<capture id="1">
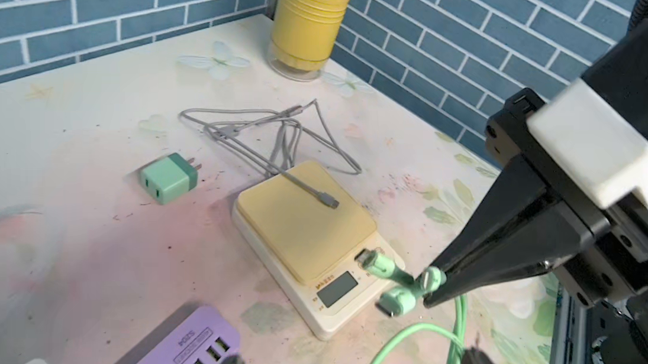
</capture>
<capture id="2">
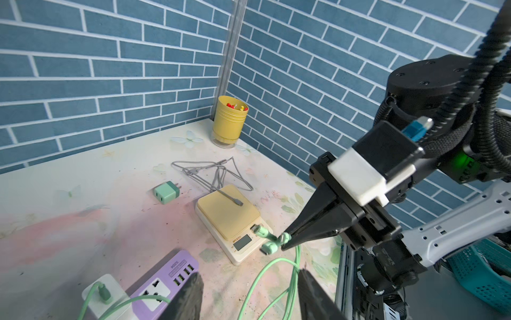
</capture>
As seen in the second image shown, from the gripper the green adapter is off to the left.
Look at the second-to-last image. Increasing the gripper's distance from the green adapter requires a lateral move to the right.
